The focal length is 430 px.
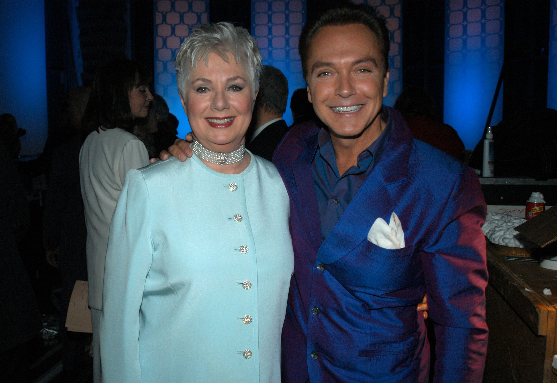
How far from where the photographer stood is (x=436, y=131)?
3.40 meters

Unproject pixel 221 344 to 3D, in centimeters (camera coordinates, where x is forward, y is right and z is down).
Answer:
(131, -17, 46)

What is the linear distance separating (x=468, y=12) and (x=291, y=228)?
706 cm

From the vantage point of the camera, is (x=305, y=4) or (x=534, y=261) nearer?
(x=534, y=261)

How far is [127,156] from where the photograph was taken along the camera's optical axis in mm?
2279

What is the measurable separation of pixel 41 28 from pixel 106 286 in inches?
298

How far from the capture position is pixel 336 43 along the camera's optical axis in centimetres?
142

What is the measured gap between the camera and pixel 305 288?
1419 mm

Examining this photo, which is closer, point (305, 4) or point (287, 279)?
point (287, 279)

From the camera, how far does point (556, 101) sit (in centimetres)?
674

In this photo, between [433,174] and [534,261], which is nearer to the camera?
[433,174]

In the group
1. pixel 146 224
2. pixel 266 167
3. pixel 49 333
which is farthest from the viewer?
pixel 49 333

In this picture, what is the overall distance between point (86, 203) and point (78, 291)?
48 cm

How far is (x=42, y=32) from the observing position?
7.30 meters

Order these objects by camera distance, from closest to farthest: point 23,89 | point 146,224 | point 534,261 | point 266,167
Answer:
point 146,224 < point 266,167 < point 534,261 < point 23,89

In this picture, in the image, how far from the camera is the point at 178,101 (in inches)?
303

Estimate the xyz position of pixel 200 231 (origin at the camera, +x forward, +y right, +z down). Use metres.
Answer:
(1.30, -0.23, 0.12)

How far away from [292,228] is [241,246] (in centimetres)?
23

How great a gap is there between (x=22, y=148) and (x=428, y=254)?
24.6ft

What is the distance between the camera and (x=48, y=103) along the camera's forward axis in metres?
7.49

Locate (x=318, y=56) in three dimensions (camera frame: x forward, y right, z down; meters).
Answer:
(1.46, 0.14, -0.46)

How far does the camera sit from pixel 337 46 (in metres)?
1.42

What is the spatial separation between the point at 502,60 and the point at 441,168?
22.8 ft
